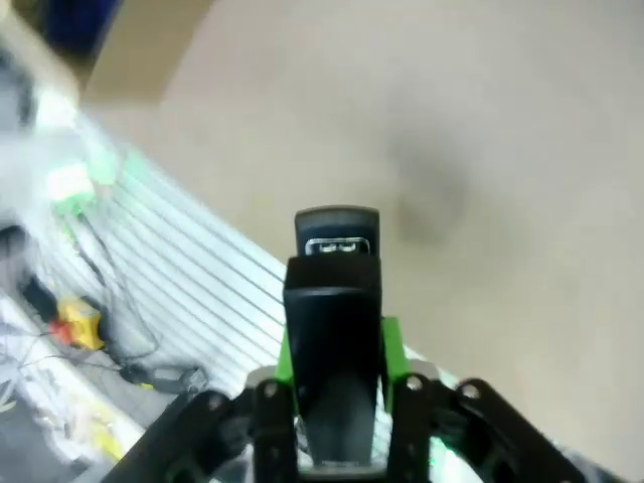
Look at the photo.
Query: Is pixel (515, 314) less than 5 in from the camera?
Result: No
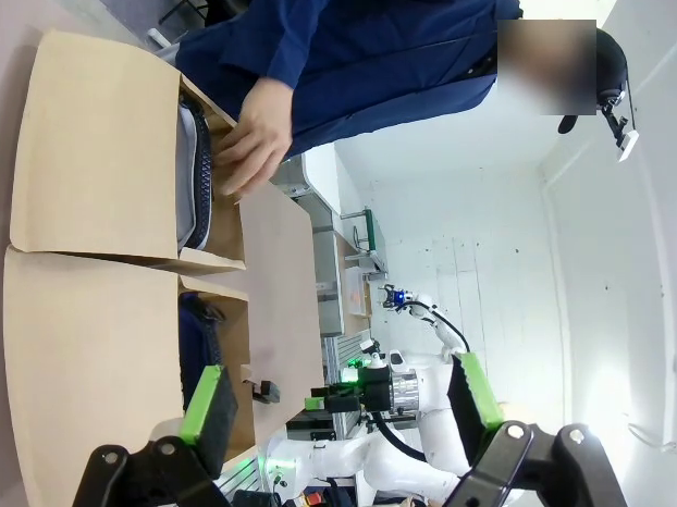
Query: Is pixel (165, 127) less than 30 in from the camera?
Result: Yes
